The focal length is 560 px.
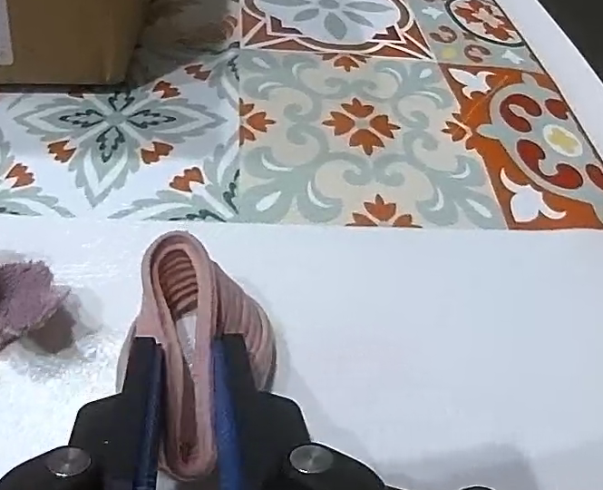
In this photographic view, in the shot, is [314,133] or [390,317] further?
[314,133]

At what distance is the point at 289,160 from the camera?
188 millimetres

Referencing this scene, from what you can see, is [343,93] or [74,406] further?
[343,93]

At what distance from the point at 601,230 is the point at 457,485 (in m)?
0.112

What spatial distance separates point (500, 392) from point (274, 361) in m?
0.063

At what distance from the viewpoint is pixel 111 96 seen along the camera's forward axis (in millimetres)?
199

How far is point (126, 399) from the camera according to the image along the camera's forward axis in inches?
3.74

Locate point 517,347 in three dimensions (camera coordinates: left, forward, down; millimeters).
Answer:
(-63, 153, 30)

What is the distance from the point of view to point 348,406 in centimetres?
13.6

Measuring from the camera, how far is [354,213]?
6.93 inches

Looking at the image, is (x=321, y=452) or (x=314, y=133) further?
(x=314, y=133)

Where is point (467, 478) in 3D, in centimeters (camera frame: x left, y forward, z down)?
(-4.3, 12.7, 5.8)

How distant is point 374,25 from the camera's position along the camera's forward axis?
254 mm

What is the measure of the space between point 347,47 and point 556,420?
0.174m

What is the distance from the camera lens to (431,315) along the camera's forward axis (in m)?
0.156

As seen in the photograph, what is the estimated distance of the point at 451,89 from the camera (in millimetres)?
226

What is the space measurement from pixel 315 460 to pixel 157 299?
0.205 feet

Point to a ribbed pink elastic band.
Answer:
(204, 307)
